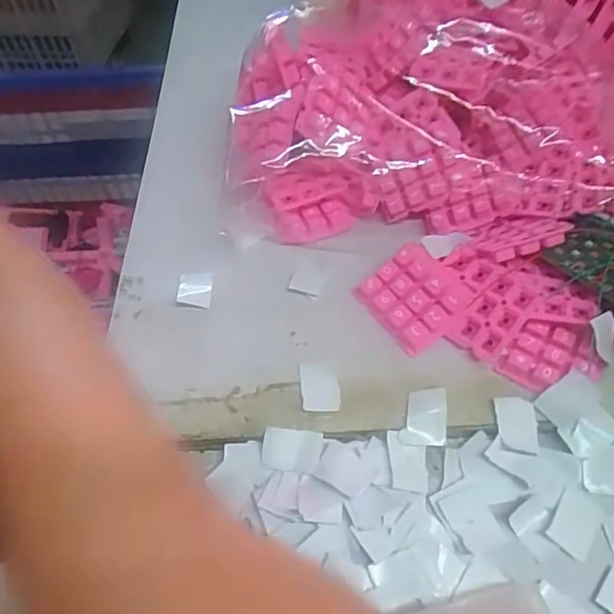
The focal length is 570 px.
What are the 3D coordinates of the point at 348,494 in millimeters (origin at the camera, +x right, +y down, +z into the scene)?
(20, 90, 277)

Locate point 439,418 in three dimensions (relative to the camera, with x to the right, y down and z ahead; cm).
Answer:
(6.9, 5.8, 29.6)

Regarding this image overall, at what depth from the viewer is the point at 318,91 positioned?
35.0cm

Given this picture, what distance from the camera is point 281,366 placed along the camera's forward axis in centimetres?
32.3

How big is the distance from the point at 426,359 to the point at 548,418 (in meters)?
0.070

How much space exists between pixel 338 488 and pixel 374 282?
12.4cm

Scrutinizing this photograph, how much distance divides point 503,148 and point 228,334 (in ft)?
0.718

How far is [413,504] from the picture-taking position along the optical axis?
0.279m

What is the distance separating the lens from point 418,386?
31.0 centimetres

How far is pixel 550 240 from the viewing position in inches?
12.60

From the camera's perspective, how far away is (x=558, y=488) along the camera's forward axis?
0.283 m

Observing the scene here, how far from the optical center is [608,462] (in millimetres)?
289

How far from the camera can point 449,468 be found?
0.293 metres

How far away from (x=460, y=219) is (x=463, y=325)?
0.267ft

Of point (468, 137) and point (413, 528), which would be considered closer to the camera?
point (413, 528)

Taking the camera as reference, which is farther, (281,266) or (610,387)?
(281,266)

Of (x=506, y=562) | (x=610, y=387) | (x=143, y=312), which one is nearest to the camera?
(x=506, y=562)

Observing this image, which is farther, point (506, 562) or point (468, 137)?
point (468, 137)

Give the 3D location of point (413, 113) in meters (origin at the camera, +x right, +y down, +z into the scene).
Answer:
(0.070, -0.128, 0.373)

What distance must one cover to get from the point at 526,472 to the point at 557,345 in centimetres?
7.4

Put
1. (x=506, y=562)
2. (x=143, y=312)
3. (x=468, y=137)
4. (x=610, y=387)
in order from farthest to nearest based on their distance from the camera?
1. (x=468, y=137)
2. (x=143, y=312)
3. (x=610, y=387)
4. (x=506, y=562)

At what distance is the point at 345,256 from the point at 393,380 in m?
0.095

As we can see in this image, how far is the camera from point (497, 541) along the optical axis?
0.893ft
